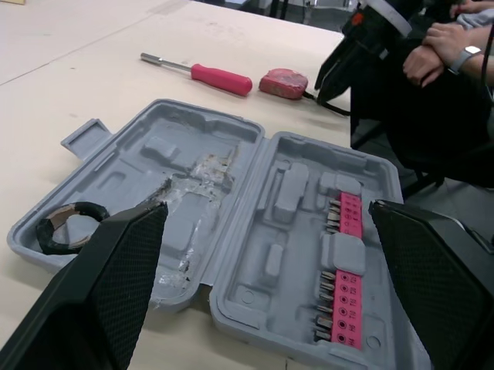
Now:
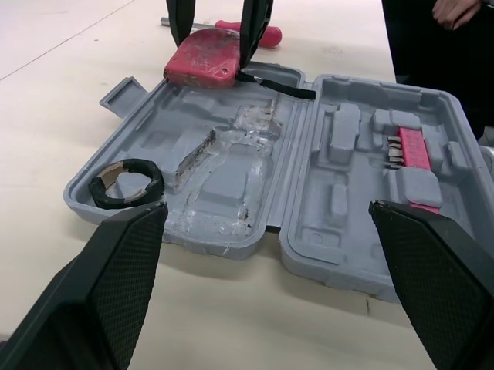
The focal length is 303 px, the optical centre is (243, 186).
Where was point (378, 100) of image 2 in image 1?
[329, 161]
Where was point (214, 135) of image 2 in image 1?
[170, 183]
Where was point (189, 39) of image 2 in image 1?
moved
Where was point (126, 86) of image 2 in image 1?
[91, 128]
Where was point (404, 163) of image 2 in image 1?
[339, 229]
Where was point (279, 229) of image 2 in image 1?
[210, 288]
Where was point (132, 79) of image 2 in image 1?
[97, 120]
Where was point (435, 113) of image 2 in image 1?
[378, 179]
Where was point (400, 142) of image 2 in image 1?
[340, 206]
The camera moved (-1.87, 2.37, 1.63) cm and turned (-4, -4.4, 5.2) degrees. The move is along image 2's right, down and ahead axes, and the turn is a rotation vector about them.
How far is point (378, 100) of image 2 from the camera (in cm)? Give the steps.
In image 1: (329, 161)
Lens distortion: small
Corrected for the turn = (329, 161) rotated by (4, 4.4, -5.2) degrees = (352, 130)
Shift in y = 130 − 100 = 30 px
Pixels from centre = 130 − 186 = -56 px
Depth = (focal length × move down − pixels from centre × move ahead) ÷ shift = (303 × 2.37 − (-56) × 1.63) ÷ 30 = (718.11 − (-91.28)) ÷ 30 = 809.39 ÷ 30 = 27.0 cm
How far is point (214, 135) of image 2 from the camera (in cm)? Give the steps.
In image 1: (170, 183)
Lens distortion: small
Corrected for the turn = (170, 183) rotated by (4, 4.4, -5.2) degrees = (193, 168)
Shift in y = 168 − 135 = 33 px
Pixels from centre = 168 − 186 = -18 px
Depth = (focal length × move down − pixels from centre × move ahead) ÷ shift = (303 × 2.37 − (-18) × 1.63) ÷ 33 = (718.11 − (-29.34)) ÷ 33 = 747.45 ÷ 33 = 22.7 cm
